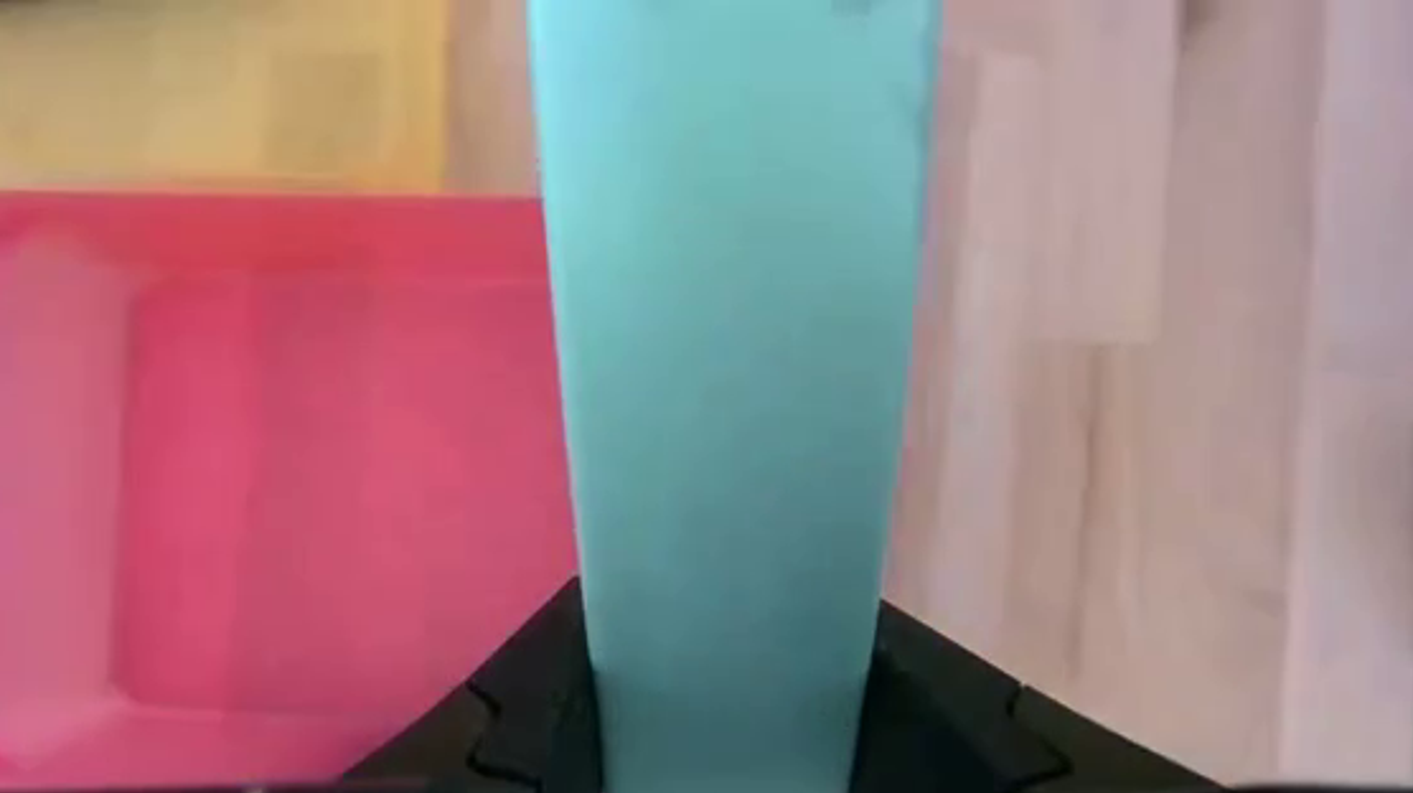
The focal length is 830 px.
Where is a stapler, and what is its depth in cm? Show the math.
Location: (733, 405)
Opposite edges: (570, 457), (898, 457)
Size in pixels = 898 - 570 = 328 px
Real size ≈ 2.9 cm
Depth = focal length × real size / size in pixels = 830 × 2.9 / 328 = 7.3 cm
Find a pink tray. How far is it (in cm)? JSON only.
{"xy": [196, 484], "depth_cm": 31.4}
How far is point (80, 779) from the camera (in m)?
0.254
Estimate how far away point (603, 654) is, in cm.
8.3
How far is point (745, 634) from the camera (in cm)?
8.2
